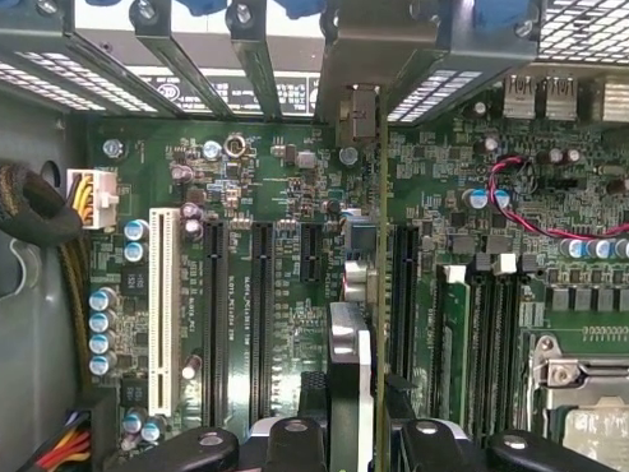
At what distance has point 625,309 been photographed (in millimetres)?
222

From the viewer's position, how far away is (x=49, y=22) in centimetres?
10.6

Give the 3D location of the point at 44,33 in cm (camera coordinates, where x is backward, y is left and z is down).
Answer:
(-10.7, 5.8, -4.3)

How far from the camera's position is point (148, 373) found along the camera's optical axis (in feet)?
0.688

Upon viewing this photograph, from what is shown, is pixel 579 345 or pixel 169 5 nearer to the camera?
pixel 169 5

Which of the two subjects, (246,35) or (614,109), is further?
(614,109)

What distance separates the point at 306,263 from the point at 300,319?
0.025m

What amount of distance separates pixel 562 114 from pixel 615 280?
0.081m

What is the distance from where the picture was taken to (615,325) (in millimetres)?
224

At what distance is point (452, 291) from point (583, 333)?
7.1 cm

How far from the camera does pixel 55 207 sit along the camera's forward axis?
17.9 cm

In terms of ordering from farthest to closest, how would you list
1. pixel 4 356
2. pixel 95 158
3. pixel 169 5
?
pixel 95 158
pixel 4 356
pixel 169 5

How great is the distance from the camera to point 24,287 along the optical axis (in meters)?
0.182

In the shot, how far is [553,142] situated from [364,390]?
150 mm

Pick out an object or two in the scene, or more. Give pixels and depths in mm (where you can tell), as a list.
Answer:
- motherboard (291, 301): 221 mm
- gpu (351, 359)

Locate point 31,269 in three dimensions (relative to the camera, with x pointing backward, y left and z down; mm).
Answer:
(-181, 101, 12)

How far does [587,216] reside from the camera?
22.1cm

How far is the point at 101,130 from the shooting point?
21.4cm
